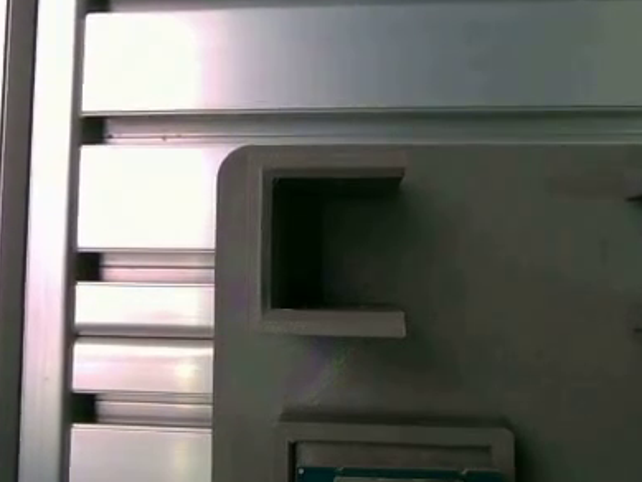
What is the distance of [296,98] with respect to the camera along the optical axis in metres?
0.177

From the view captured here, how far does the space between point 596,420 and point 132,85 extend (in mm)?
155

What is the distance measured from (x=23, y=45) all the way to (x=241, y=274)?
3.54 inches

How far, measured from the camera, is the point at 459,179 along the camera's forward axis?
0.176 metres

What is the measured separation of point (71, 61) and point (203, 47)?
0.037 m

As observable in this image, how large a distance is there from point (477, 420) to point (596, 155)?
77 millimetres

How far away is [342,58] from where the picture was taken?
0.177 metres

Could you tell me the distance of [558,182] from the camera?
0.583 feet

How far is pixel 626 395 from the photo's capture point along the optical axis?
18.1 centimetres

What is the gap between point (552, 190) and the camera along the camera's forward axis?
178 mm

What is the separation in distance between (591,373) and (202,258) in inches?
4.32

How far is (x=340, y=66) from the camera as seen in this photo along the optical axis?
0.177 m

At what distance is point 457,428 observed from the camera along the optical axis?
17.5cm

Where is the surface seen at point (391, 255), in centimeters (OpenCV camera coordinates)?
(1.9, 0.4, 17.6)

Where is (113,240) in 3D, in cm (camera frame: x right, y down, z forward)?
(-5.8, 0.0, 17.9)

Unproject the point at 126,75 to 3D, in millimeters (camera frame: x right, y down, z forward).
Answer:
(-54, -46, 178)

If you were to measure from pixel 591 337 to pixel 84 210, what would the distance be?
5.59 inches

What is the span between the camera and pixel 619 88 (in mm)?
181
